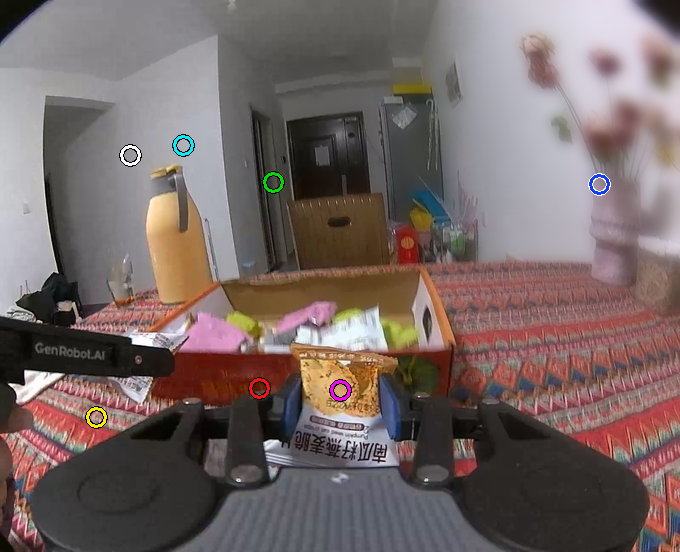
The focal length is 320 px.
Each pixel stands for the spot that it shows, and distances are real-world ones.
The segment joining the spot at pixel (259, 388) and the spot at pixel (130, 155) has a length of 3.45 meters.
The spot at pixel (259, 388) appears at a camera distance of 0.28 meters.
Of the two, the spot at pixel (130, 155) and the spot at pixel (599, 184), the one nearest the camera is the spot at pixel (599, 184).
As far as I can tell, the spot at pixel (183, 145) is 2.43 meters from the camera.
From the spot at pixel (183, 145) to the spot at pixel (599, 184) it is 3.10 meters.
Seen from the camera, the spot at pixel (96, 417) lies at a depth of 0.27 meters.
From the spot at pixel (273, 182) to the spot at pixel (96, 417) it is 4.04 meters.
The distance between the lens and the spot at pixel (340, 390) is 0.13 meters.
